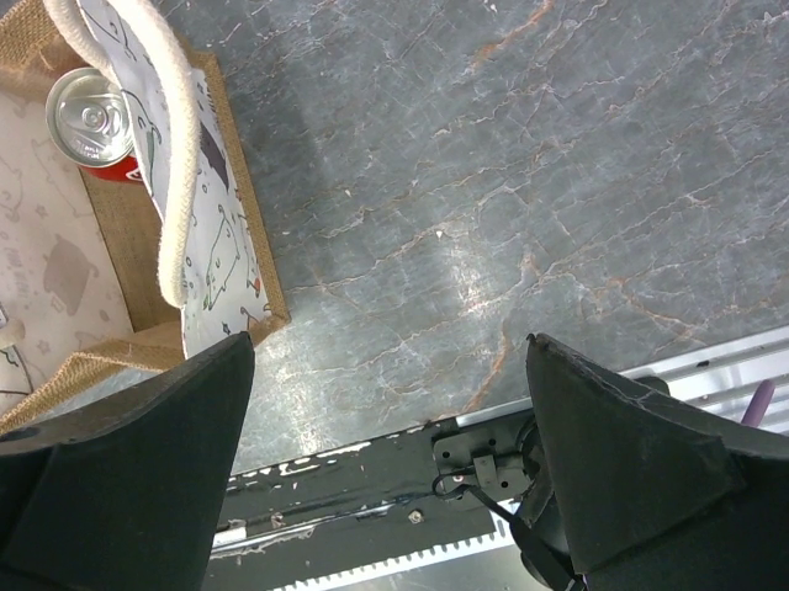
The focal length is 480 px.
1. Determine the left-right offset of the can @ <89, 123> from the fingertips. In m, please.
left 0.168 m
2. Looking at the image, is the bag @ <37, 56> situated on the gripper's left or right?
left
3. How much reach is still needed along the approach axis to get level with the can @ <89, 123> in m?
about 0.163 m
4. If the hand keeps moving straight where it points, how far until the fingertips are level with the bag @ <37, 56> in m?
about 0.176 m
